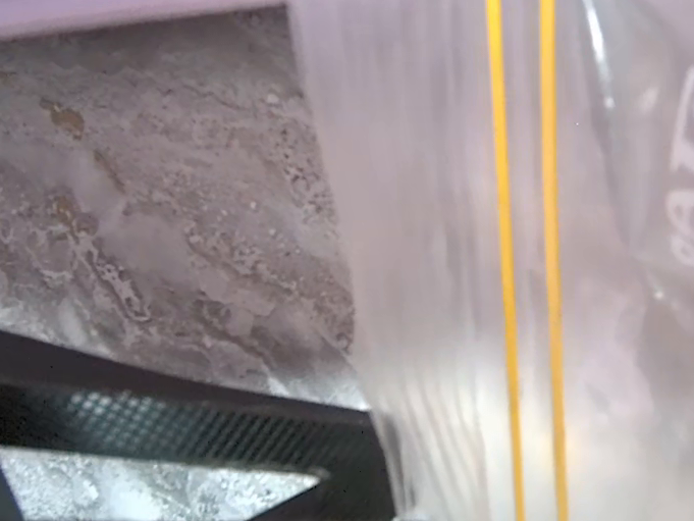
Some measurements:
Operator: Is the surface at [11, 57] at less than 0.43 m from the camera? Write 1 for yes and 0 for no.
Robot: 1
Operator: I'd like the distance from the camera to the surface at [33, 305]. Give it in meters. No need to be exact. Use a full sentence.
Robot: The estimated depth of the surface at [33, 305] from the camera is 0.19 m.
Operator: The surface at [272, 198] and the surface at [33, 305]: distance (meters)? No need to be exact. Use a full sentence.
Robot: Measured in 3D, the distance from the surface at [272, 198] to the surface at [33, 305] is 0.07 m.
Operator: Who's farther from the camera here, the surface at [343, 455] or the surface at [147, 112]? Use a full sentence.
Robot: Comparing the surface at [147, 112] and the surface at [343, 455], the more distant object is the surface at [147, 112].
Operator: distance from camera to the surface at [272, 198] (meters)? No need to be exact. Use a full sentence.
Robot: The surface at [272, 198] is at a depth of 0.15 m.
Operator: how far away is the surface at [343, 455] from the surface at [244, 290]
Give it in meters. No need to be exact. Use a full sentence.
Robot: Measured in 3D, the distance from the surface at [244, 290] to the surface at [343, 455] is 0.06 m.
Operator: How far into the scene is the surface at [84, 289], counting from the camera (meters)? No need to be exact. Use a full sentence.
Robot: The depth of the surface at [84, 289] is 0.18 m.
